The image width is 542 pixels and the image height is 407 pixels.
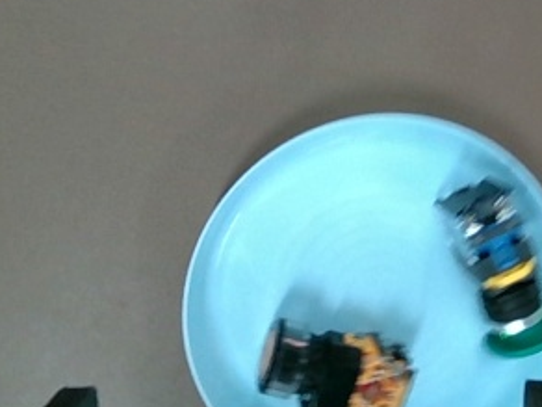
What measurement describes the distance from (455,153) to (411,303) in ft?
0.257

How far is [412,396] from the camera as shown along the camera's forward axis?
36.7 centimetres

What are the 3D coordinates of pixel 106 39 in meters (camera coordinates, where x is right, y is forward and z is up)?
(-0.073, 0.328, 0.074)

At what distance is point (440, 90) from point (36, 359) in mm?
229

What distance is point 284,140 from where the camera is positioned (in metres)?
0.339

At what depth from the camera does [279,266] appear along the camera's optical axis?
0.350 m

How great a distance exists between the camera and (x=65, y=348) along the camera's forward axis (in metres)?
0.361

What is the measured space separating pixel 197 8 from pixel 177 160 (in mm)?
71

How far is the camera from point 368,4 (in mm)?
324

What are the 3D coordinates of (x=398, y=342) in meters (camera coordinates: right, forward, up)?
(0.063, 0.359, -0.068)

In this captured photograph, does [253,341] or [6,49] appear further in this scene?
[253,341]

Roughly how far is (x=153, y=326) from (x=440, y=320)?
140 millimetres

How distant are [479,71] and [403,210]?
7.6 centimetres

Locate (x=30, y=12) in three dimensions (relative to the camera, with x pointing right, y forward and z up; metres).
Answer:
(-0.106, 0.326, 0.085)

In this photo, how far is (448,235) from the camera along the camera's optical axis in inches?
13.58

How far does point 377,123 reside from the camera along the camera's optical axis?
32.2cm

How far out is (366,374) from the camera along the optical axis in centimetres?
33.7

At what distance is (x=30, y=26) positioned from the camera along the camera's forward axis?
32.7 centimetres

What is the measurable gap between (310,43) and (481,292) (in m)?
0.140

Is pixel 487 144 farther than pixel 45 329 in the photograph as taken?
No

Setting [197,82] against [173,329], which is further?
[173,329]
